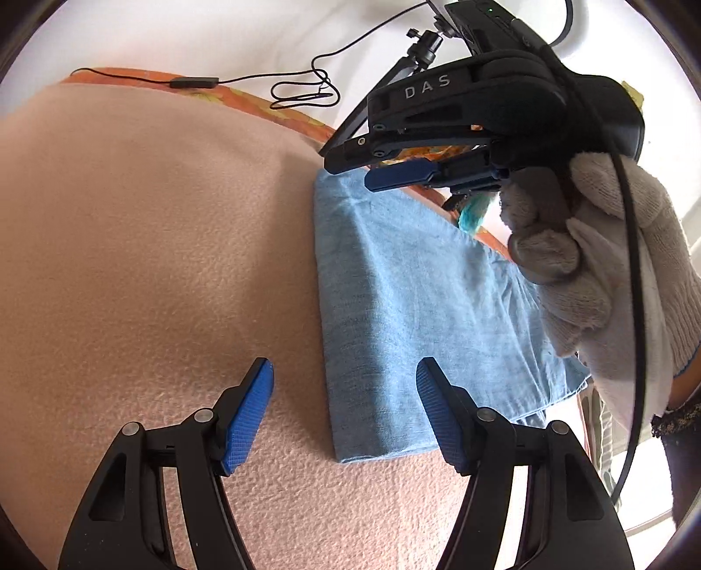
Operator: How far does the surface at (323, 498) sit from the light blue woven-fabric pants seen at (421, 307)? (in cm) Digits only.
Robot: 15.3
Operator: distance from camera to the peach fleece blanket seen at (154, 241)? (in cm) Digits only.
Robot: 11.8
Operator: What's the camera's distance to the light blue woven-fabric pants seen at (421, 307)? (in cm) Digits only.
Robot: 20.6
